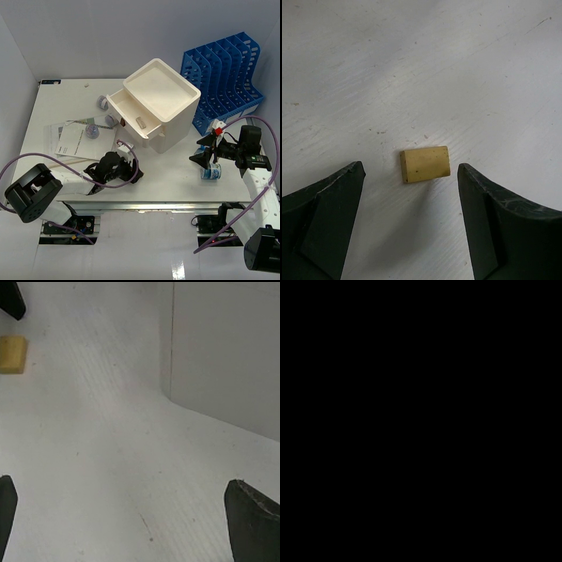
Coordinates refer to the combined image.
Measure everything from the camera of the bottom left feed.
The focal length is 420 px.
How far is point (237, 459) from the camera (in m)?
0.328
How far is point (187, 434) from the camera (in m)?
0.338
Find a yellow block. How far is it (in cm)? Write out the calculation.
Pixel: (11, 352)
Edge pixels: (9, 374), (13, 335)
Span in pixels = sqrt((13 - 9)**2 + (374 - 335)**2) = 39 px
True span ~ 3.6 cm
Distance from the camera = focal length * true span / span in pixels = 420 * 3.6 / 39 = 38.8 cm
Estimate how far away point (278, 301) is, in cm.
20.6
